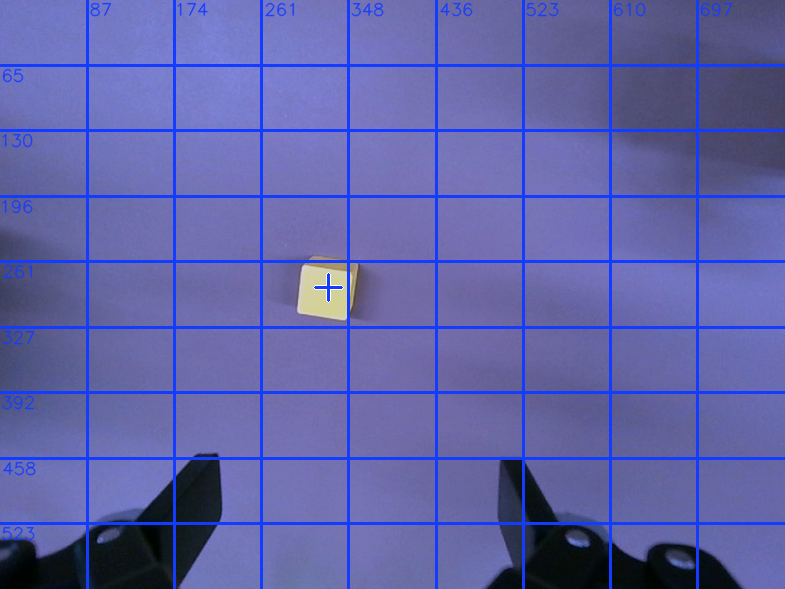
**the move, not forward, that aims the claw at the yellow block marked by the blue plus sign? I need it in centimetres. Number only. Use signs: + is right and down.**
-5.1, -3.4

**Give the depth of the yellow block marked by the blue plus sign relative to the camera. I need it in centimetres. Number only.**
45.6

